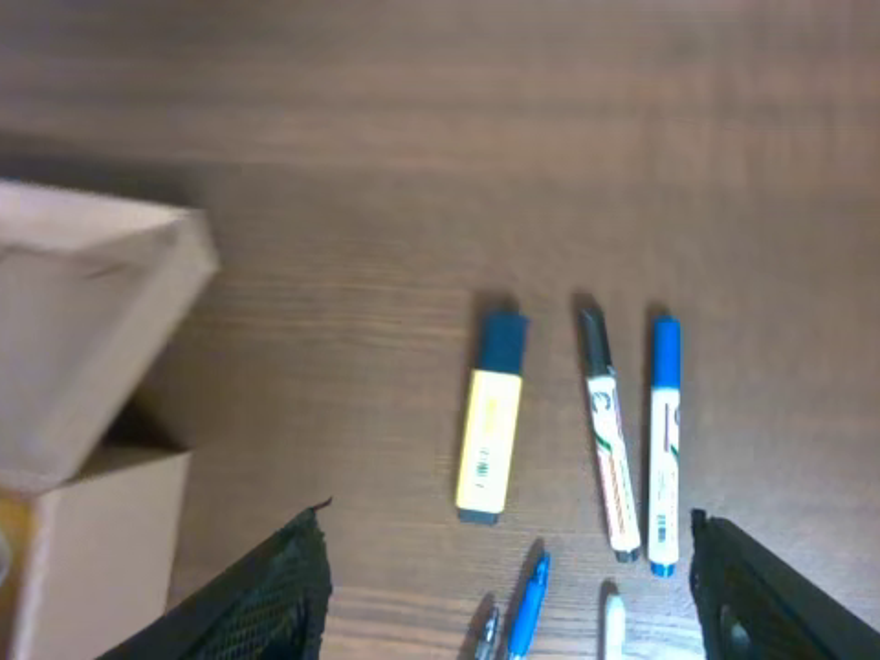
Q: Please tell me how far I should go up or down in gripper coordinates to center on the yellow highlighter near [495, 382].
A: Down 8.9 cm
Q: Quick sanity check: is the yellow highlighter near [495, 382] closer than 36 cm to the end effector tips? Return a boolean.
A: True
